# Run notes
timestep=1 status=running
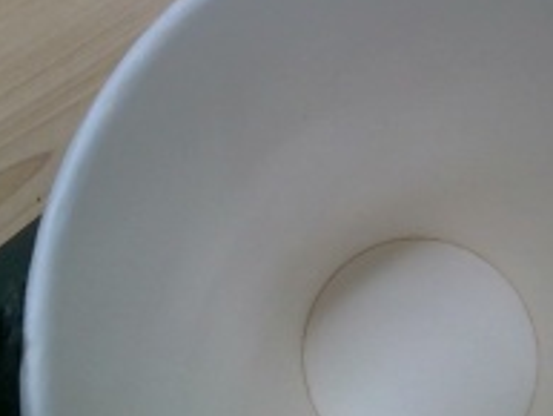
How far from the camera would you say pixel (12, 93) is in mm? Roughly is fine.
Pixel (12, 93) appears at a camera distance of 196 millimetres.

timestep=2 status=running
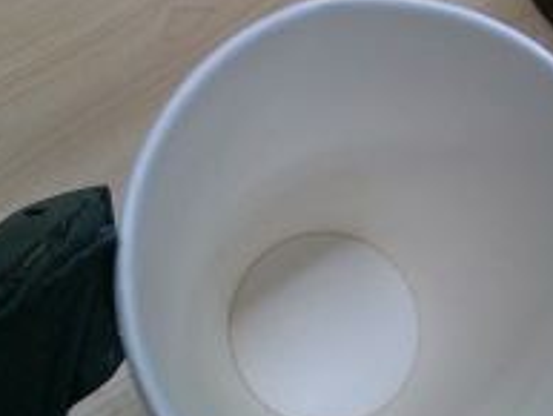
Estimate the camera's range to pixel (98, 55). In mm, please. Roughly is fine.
In camera coordinates, pixel (98, 55) has a depth of 221 millimetres.

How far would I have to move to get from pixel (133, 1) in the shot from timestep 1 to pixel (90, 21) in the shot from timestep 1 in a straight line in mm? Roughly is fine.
As the crow flies, pixel (133, 1) in the shot from timestep 1 to pixel (90, 21) in the shot from timestep 1 is 15 millimetres.

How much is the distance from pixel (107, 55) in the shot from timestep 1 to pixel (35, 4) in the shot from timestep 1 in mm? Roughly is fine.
As the crow flies, pixel (107, 55) in the shot from timestep 1 to pixel (35, 4) in the shot from timestep 1 is 31 millimetres.

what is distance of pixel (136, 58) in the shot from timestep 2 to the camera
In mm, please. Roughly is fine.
The distance from the camera to pixel (136, 58) in the shot from timestep 2 is 221 millimetres.

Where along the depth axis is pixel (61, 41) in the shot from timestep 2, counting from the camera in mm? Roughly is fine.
Along the camera's viewing axis, pixel (61, 41) in the shot from timestep 2 is 221 millimetres out.

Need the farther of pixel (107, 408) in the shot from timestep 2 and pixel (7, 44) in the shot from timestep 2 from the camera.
As for pixel (107, 408) in the shot from timestep 2 and pixel (7, 44) in the shot from timestep 2, the farther away is pixel (7, 44) in the shot from timestep 2.

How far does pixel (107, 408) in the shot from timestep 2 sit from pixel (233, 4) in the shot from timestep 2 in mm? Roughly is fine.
A straight line from pixel (233, 4) in the shot from timestep 2 to pixel (107, 408) in the shot from timestep 2 would be 142 millimetres long.

